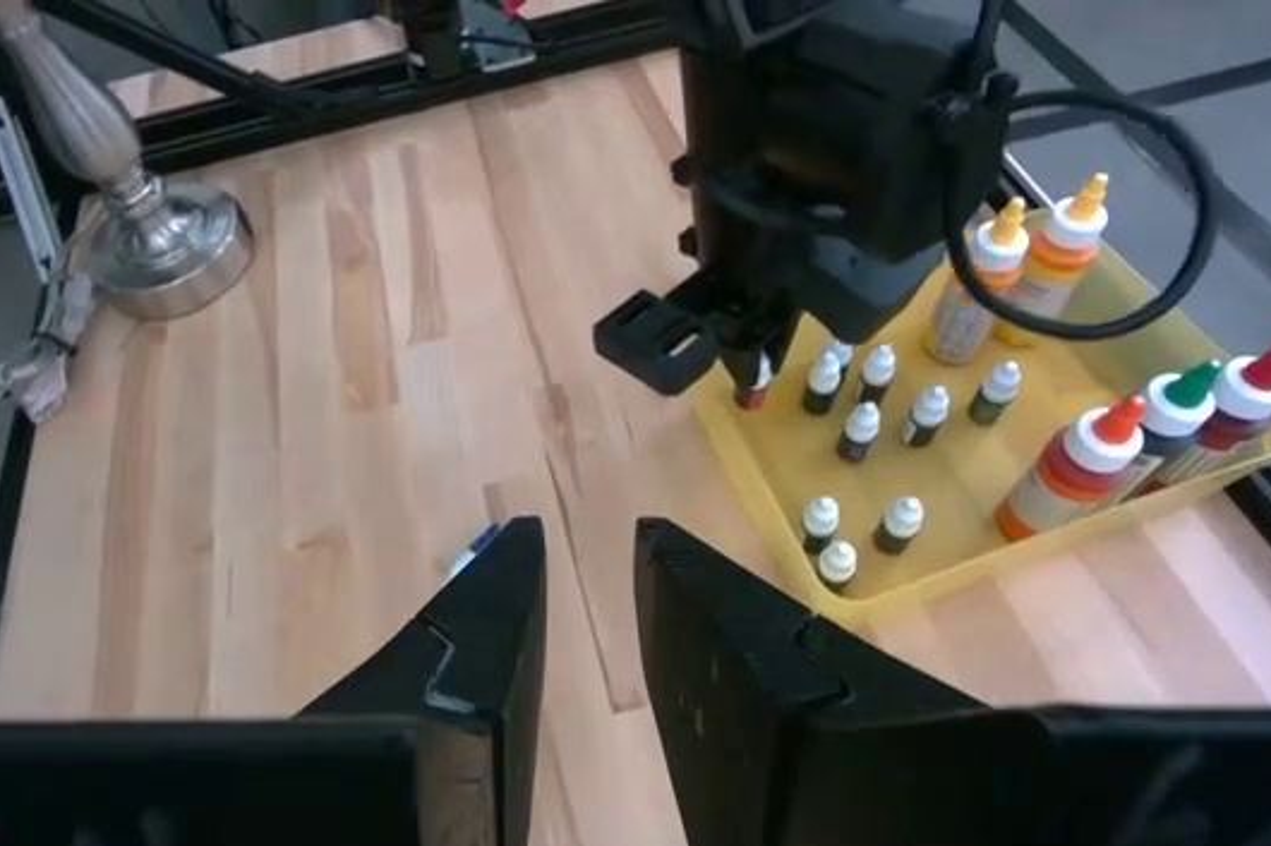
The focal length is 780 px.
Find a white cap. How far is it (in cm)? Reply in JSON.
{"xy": [838, 559], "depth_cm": 40.1}
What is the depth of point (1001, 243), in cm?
42.5
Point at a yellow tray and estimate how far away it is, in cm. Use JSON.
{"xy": [775, 442], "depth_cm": 48.6}
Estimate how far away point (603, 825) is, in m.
0.383
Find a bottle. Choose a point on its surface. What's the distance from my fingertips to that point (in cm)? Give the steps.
Where the fingertips would meet: pixel (602, 558), depth ≈ 10.9 cm
Bottle: pixel (1073, 478), depth ≈ 36.9 cm
Ahead = object depth - fingertip depth = 36.9 - 10.9 = 26.0 cm
Right of the fingertips ≈ 25.1 cm
Down from the fingertips ≈ 0.7 cm
Total distance = √(ahead² + right² + down²) = √(26.0² + 25.1² + 0.7²) = 36.1 cm
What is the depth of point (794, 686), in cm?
6.4
